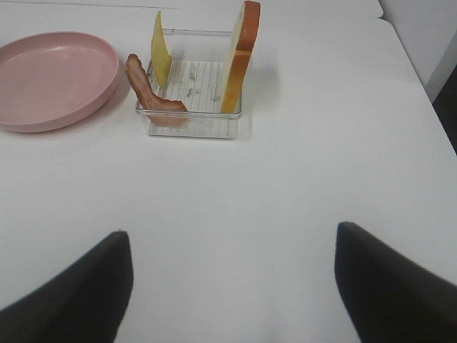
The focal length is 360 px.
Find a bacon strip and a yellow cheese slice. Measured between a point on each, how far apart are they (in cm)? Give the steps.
Bacon strip: pixel (137, 76), depth ≈ 43.9 cm
Yellow cheese slice: pixel (161, 57), depth ≈ 53.1 cm
Offset across the image ≈ 5.1 cm
Depth offset = 53.1 - 43.9 = 9.2 cm
Total distance = sqrt(offset across the image^2 + depth offset^2) = sqrt(5.1^2 + 9.2^2) = 10.5 cm
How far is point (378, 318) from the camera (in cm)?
9.3
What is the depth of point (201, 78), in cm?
55.7
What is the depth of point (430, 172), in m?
0.45
